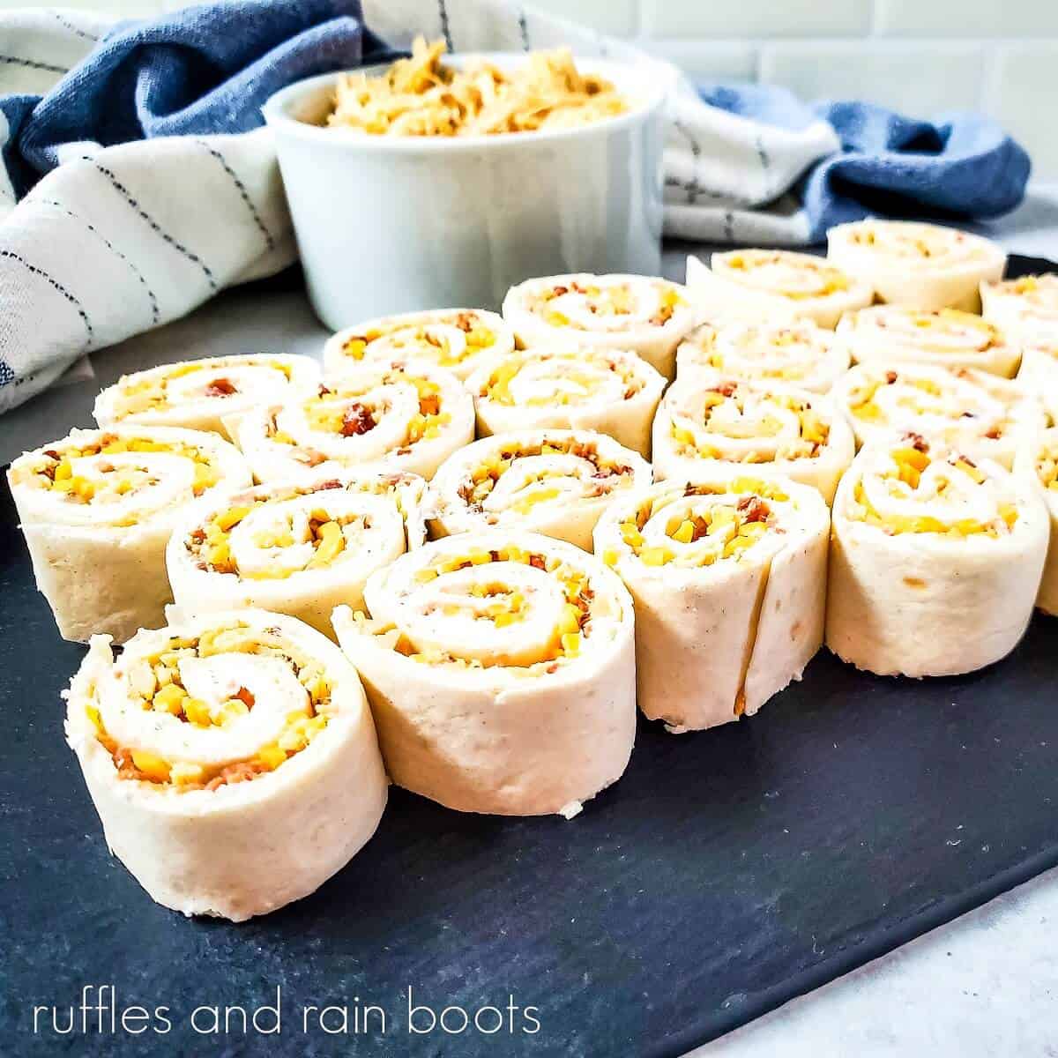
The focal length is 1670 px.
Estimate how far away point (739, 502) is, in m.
0.29
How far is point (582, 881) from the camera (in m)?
0.26
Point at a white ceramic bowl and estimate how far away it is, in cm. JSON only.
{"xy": [466, 203], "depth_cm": 35.5}
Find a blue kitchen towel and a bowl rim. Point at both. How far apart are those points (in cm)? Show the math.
Blue kitchen towel: pixel (890, 160), depth ≈ 41.4 cm
Bowl rim: pixel (480, 141), depth ≈ 34.9 cm
Offset across the image ≈ 10.1 cm
Depth offset = 41.4 − 34.9 = 6.5 cm
Straight-line distance = √(offset across the image² + depth offset²) = √(10.1² + 6.5²) = 12.0 cm
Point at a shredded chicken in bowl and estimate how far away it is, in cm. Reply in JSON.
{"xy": [473, 96], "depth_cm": 37.2}
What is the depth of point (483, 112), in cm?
36.8
